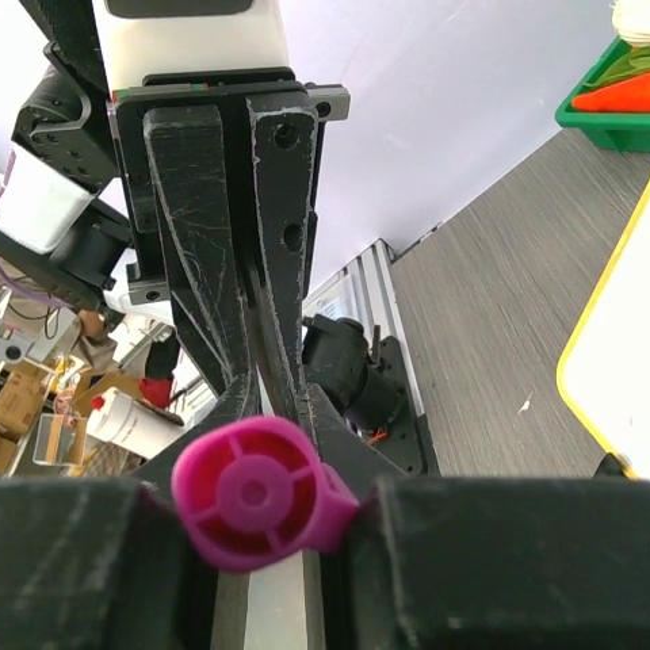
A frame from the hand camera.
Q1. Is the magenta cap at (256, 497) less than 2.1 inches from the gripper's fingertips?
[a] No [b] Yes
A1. a

